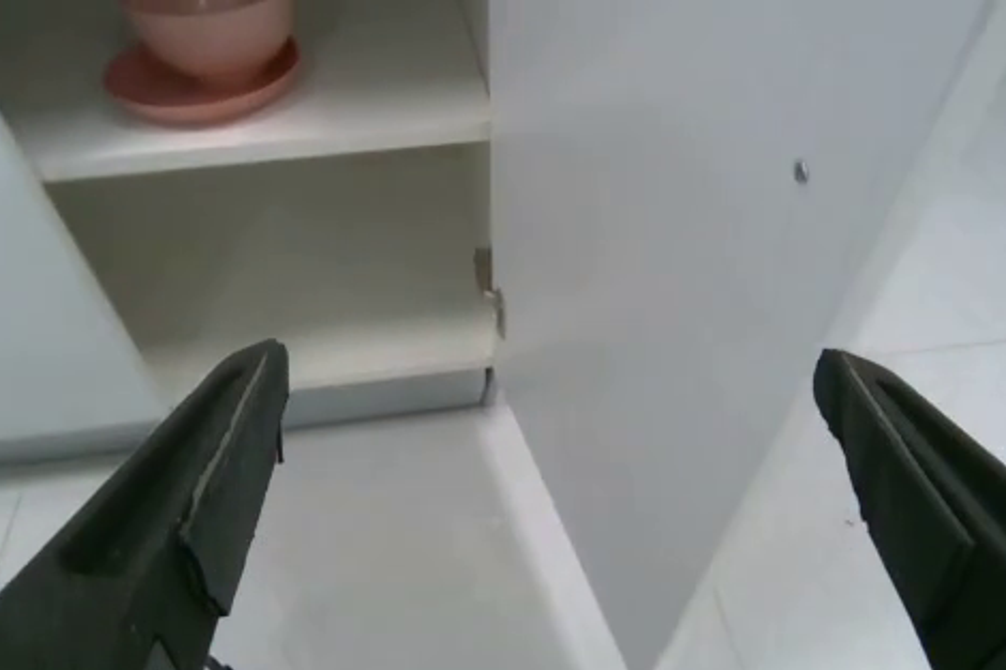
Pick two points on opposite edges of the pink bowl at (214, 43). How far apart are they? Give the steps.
Real span: about 11.1 cm
Endpoints: (146, 43), (283, 43)
Apparent span = 283 - 146 = 137 px
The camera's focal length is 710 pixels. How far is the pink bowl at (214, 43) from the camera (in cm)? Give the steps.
Depth = focal length * real span / apparent span = 710 * 11.1 / 137 = 57.5 cm
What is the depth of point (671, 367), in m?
0.412
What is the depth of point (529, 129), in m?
0.525
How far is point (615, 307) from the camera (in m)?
0.464
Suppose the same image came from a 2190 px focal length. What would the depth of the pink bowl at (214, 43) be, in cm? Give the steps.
Depth = focal length * real span / apparent span = 2190 * 11.1 / 137 = 177.4 cm
